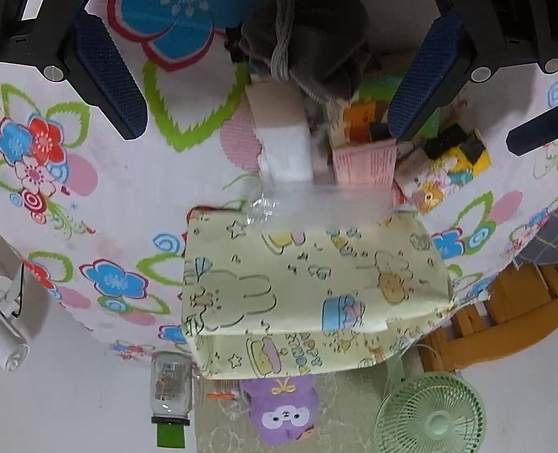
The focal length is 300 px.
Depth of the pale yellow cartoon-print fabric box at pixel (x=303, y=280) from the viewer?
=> 18.3 cm.
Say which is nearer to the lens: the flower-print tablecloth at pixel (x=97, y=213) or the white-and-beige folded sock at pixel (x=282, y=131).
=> The white-and-beige folded sock.
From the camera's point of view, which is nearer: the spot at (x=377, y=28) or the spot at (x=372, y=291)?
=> The spot at (x=377, y=28).
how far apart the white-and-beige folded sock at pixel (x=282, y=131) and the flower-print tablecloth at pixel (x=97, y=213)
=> 16.3 cm.
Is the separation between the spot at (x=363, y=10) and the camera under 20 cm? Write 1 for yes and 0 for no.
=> 1
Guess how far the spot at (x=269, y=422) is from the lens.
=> 47.6 cm.
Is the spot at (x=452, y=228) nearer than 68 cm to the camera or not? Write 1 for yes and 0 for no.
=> 1
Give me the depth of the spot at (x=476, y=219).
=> 27.9 cm.
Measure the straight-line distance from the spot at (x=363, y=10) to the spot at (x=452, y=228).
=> 25.7 cm.
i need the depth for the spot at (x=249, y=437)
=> 51.0 cm.
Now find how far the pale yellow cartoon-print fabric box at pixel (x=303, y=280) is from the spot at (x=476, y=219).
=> 23.2 cm.
